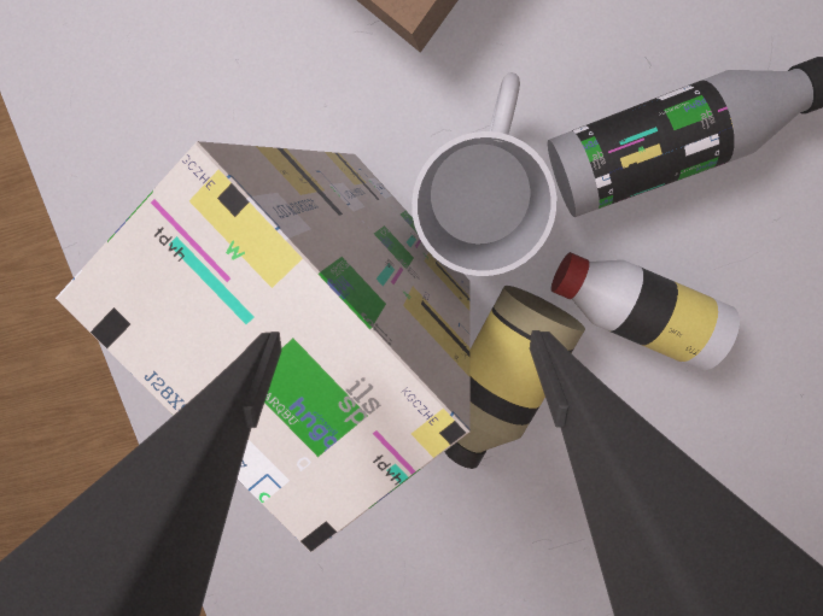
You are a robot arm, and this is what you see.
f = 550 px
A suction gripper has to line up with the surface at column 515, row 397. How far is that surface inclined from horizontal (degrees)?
11°
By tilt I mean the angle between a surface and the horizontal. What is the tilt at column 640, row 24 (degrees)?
0°
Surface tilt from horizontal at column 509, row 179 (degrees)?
0°
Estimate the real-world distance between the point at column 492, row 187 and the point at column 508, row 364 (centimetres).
13 centimetres
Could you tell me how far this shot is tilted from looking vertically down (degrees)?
16°
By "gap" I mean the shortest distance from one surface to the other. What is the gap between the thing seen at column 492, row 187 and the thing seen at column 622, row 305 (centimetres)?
3 centimetres
